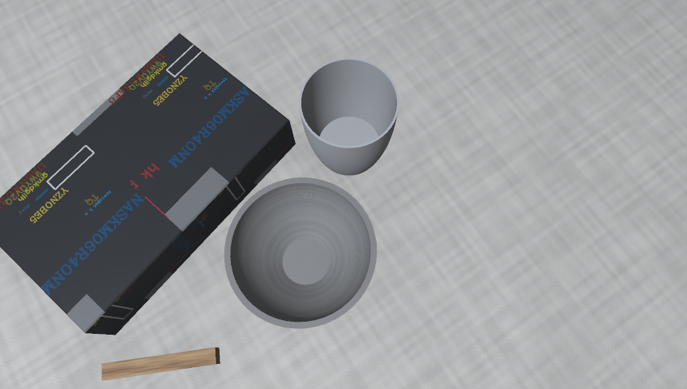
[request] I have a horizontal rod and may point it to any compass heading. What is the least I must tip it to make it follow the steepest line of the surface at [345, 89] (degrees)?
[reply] 85°.
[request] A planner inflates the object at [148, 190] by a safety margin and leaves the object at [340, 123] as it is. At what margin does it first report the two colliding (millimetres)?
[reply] 9 millimetres.
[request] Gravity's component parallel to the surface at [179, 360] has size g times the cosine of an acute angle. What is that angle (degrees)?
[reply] 90°.
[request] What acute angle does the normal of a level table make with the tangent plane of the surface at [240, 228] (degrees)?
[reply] 13°.
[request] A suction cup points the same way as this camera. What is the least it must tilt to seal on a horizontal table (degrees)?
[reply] 17°.
